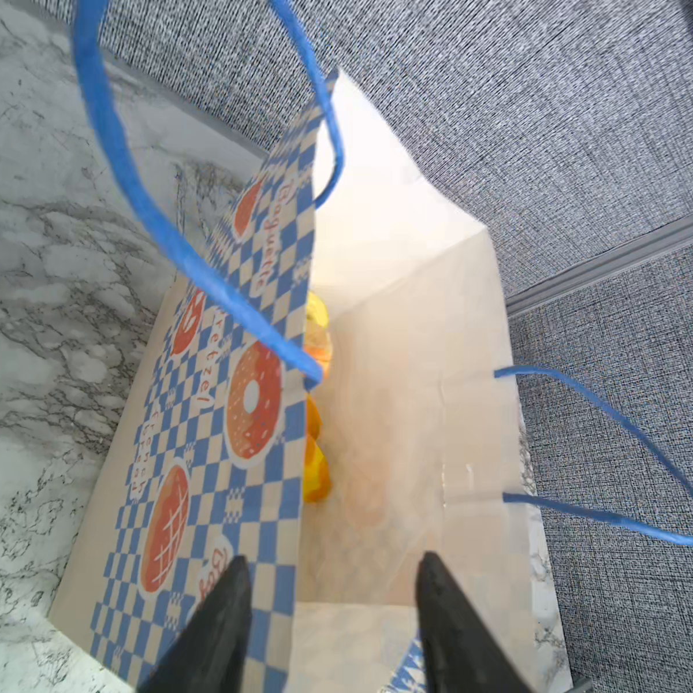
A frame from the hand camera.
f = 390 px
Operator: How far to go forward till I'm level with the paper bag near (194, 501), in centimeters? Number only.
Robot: 5.8
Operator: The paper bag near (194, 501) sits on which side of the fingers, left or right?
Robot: left
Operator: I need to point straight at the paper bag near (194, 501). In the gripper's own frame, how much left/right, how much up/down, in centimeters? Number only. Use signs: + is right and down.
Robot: (-5.6, 4.2)
